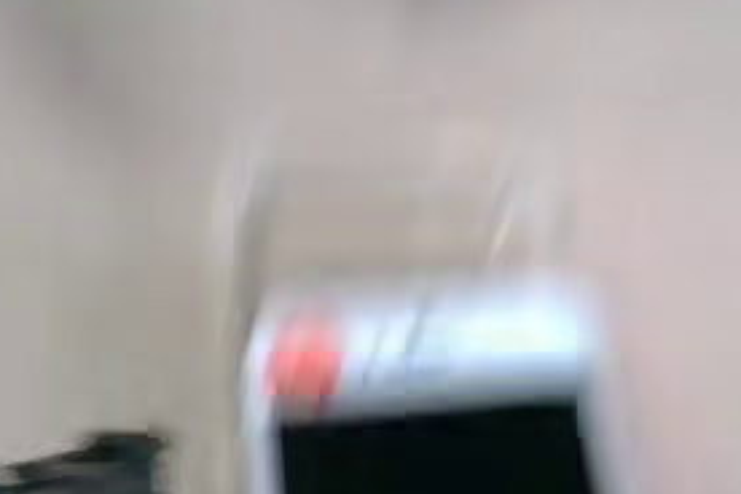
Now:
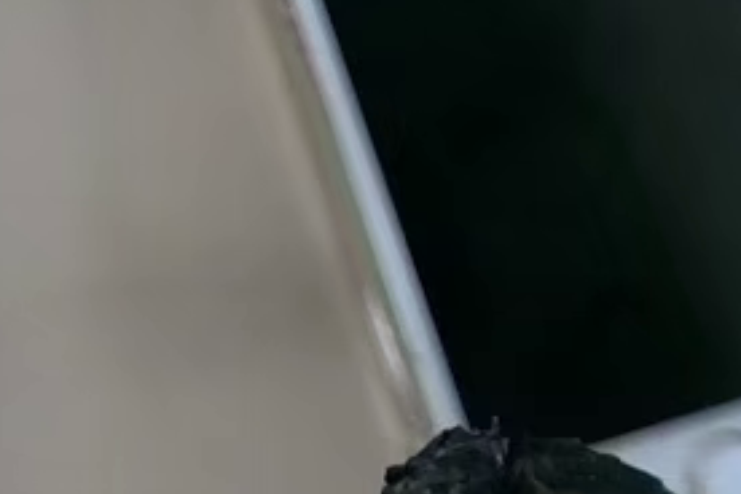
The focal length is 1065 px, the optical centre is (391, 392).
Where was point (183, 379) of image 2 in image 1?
out of view
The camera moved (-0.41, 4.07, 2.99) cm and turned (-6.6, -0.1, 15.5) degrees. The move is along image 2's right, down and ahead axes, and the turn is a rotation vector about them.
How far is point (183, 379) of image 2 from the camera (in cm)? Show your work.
Match in image 1: out of view, so can't triangulate
Depth: about 13.5 cm
